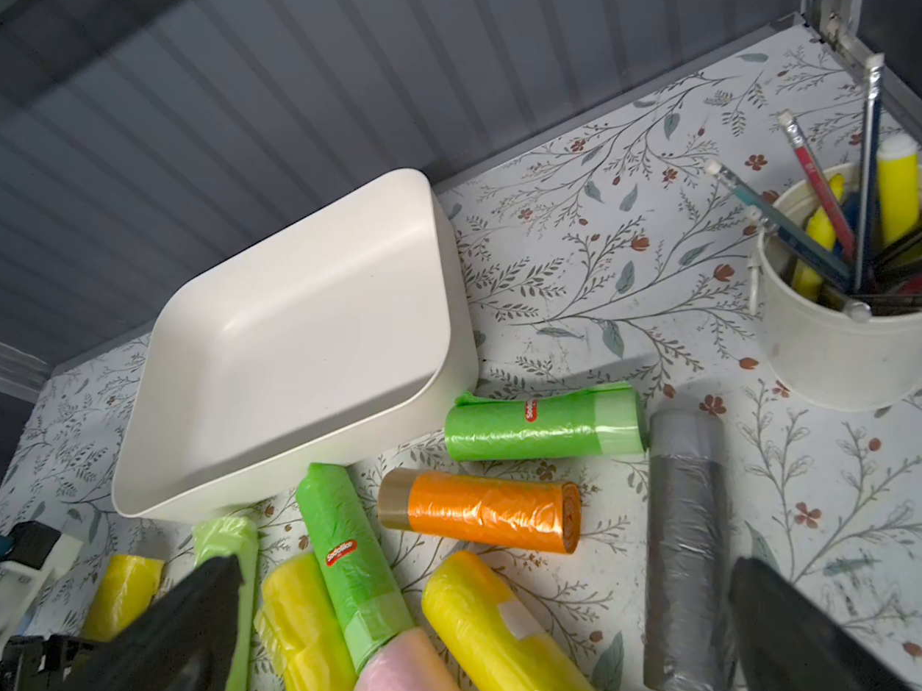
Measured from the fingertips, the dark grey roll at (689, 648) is 23.0 centimetres away.
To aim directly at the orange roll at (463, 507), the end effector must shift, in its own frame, down.
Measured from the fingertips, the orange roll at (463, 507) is 26.5 centimetres away.
